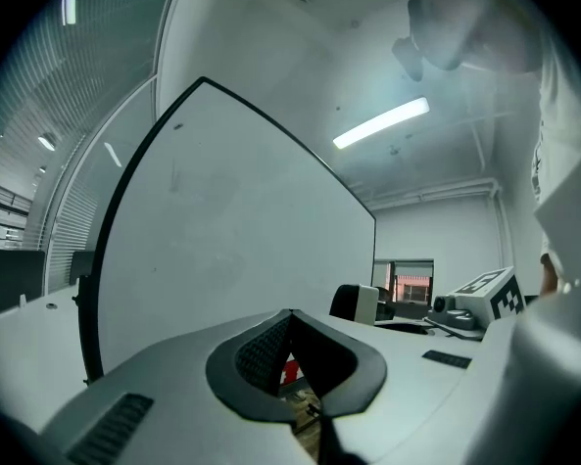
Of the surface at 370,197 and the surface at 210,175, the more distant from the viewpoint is the surface at 370,197.
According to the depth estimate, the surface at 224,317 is 0.290 meters from the camera.
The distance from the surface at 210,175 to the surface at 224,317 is 0.324 meters.
